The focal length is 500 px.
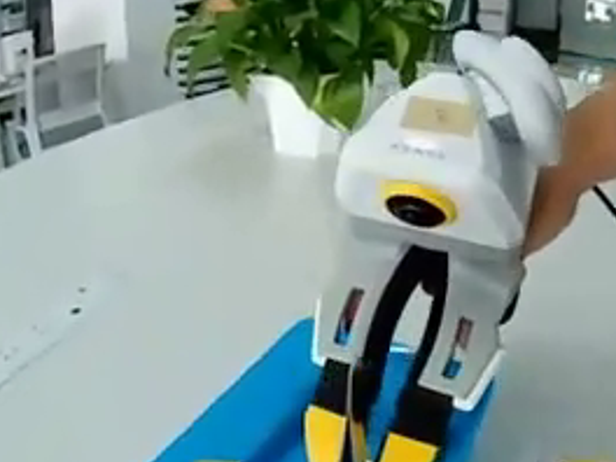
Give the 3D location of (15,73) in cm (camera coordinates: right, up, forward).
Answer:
(-196.0, 101.1, 269.4)

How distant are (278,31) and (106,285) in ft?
1.311

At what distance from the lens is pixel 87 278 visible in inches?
18.14

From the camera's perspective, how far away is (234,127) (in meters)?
0.957

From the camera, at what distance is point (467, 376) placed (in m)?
0.184

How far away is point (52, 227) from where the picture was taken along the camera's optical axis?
22.89 inches

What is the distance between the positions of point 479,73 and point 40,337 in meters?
0.390

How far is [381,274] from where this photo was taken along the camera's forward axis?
214 mm

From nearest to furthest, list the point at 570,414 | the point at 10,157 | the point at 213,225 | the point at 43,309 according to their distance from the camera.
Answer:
the point at 570,414
the point at 43,309
the point at 213,225
the point at 10,157

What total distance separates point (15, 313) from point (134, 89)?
2.832 metres

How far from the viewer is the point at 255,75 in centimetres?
71.3

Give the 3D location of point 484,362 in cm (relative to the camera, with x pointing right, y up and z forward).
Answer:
(7.0, -5.4, 18.5)

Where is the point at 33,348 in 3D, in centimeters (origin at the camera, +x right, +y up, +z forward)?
(-23.5, -9.4, 36.0)

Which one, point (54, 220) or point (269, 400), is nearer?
point (269, 400)

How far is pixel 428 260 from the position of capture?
0.719 ft

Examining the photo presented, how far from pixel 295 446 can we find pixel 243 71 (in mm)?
549

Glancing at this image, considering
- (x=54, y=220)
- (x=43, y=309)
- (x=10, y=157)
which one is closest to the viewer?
(x=43, y=309)

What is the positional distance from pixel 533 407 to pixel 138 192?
0.567 meters

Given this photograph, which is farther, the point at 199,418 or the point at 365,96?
the point at 365,96

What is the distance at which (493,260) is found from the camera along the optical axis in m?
0.195

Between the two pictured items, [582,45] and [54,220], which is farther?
[582,45]

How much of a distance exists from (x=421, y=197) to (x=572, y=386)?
21.9 cm

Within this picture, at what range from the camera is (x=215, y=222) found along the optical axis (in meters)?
0.558
